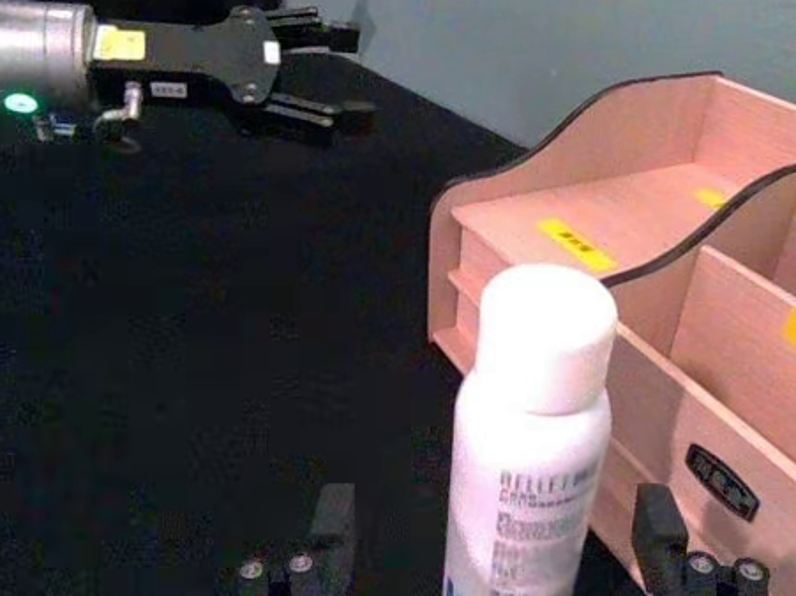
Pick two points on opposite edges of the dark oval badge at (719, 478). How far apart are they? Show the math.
True span ≈ 2.9 cm
Edge pixels: (688, 447), (754, 513)
Apparent span = √((754 − 688)² + (513 − 447)²) = 93 px
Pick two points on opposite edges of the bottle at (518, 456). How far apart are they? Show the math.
True span ≈ 4.1 cm
Edge pixels: (453, 452), (602, 462)
Apparent span = √((602 − 453)² + (462 − 452)²) = 149 px
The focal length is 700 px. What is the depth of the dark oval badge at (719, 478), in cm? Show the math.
Distance from the camera = focal length × true span / apparent span = 700 × 2.9 / 93 = 21.8 cm
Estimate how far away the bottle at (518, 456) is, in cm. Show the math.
Distance from the camera = focal length × true span / apparent span = 700 × 4.1 / 149 = 19.3 cm
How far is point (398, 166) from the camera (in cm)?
60.8
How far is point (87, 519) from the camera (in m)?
0.283
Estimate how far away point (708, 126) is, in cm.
41.3
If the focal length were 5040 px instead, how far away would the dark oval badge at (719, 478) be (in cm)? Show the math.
Distance from the camera = focal length × true span / apparent span = 5040 × 2.9 / 93 = 157.2 cm
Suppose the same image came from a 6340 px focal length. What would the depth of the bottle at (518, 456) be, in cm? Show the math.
Distance from the camera = focal length × true span / apparent span = 6340 × 4.1 / 149 = 174.5 cm
